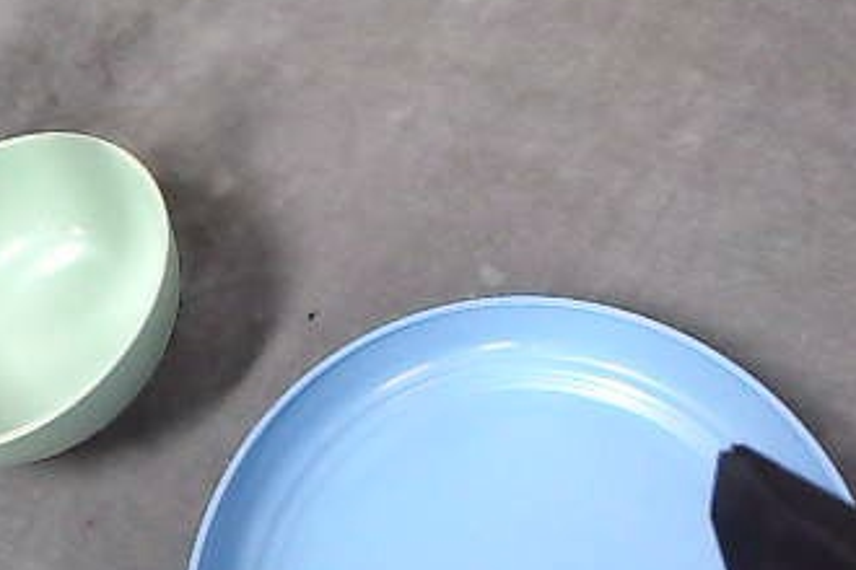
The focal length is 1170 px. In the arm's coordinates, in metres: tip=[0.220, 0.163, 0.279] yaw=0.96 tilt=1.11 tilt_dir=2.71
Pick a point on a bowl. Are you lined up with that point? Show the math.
Bowl: at (9, 296)
Going straight down, the gripper lands: below the image
Gap right in the image ≈ -0.200 m
Gap up in the image ≈ 0.228 m
Image right, in the arm's axes = (cos(yaw), sin(yaw)) = (cos(0.96), sin(0.96)) = (0.574, 0.819)
Image up, in the arm's axes = (-sin(yaw), cos(yaw)) = (-0.819, 0.574)
Move = gap right · image right + gap up · image up = -0.200 · (0.574, 0.819) + 0.228 · (-0.819, 0.574) = (-0.302, -0.033) m
Goal = tip + move = (0.220, 0.163) + (-0.302, -0.033) = (-0.082, 0.130) m
Length of the move = √((-0.302)² + (-0.033)²) = 0.304 m
Lined up (within 0.02 m)? 0.304 ≥ 0.02, so no
